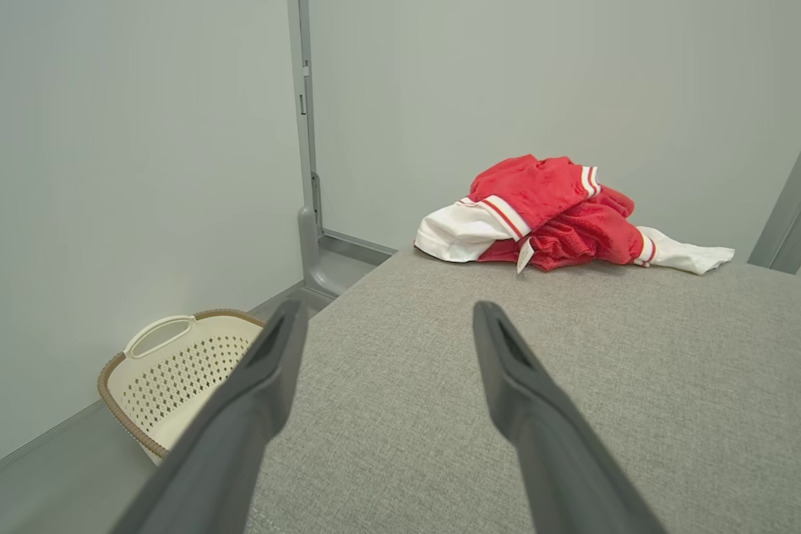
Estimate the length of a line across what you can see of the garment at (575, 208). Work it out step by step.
True span: about 10.3 cm
Opposite edges: (574, 265), (576, 164)
Apparent span = sqrt((576 - 574)^2 + (265 - 164)^2) = 101 px
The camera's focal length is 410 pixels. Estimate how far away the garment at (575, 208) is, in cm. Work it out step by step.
Depth = focal length * true span / apparent span = 410 * 10.3 / 101 = 41.8 cm
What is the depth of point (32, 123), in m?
0.448
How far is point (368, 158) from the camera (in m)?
1.011
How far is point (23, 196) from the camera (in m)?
0.462
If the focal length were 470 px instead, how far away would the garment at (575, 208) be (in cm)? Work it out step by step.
Depth = focal length * true span / apparent span = 470 * 10.3 / 101 = 47.9 cm
